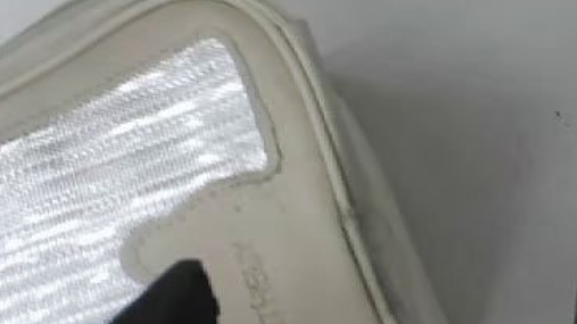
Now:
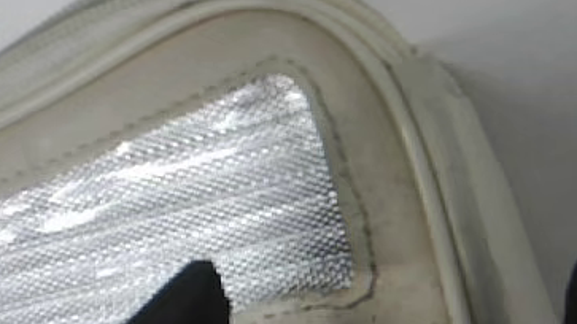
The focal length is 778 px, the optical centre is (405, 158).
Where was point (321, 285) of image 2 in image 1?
[246, 169]
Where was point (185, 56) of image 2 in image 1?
[147, 29]
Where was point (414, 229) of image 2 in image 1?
[300, 123]
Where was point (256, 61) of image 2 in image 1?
[195, 30]
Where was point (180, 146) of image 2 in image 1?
[144, 89]
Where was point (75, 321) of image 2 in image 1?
[69, 215]
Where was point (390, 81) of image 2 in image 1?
[282, 37]
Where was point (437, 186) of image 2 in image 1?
[314, 95]
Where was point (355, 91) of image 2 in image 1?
[260, 44]
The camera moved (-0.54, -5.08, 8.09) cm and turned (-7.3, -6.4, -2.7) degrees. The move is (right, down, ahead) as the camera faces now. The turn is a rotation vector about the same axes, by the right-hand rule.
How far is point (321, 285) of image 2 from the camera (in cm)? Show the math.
In image 1: (246, 169)
Lens distortion: small
Without the rotation = (246, 169) rotated by (7.3, 6.4, 2.7) degrees = (336, 65)
Parallax in y = 65 - 285 = -220 px
Pixels from centre = 65 - 158 = -93 px
Depth = (focal length × move down - pixels from centre × move ahead) / parallax = (778 × (-5.08) - (-93) × 8.09) / (-220) = (-3952.24 - (-752.37)) / (-220) = -3199.87 / (-220) = 14.5 cm
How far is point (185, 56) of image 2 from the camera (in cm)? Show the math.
In image 1: (147, 29)
Lens distortion: small
Without the rotation = (147, 29) rotated by (7.3, 6.4, 2.7) degrees = (243, -80)
Parallax in y = -80 - 56 = -136 px
Pixels from centre = -80 - 158 = -238 px
Depth = (focal length × move down - pixels from centre × move ahead) / parallax = (778 × (-5.08) - (-238) × 8.09) / (-136) = (-3952.24 - (-1925.42)) / (-136) = -2026.82 / (-136) = 14.9 cm
